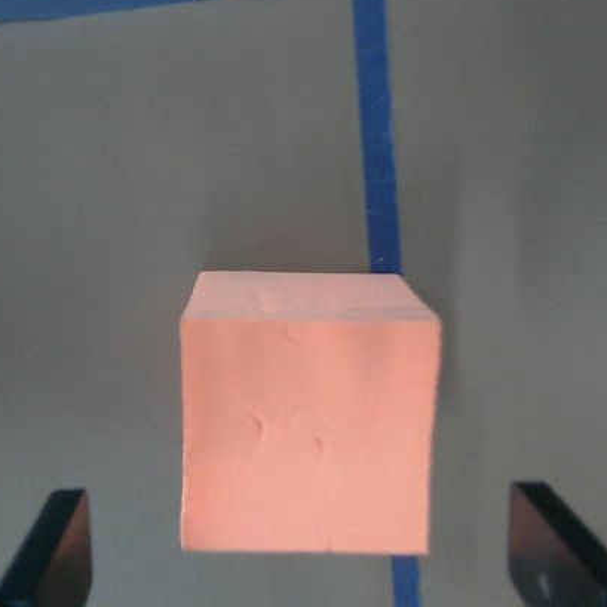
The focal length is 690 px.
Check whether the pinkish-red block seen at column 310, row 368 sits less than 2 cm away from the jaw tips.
No.

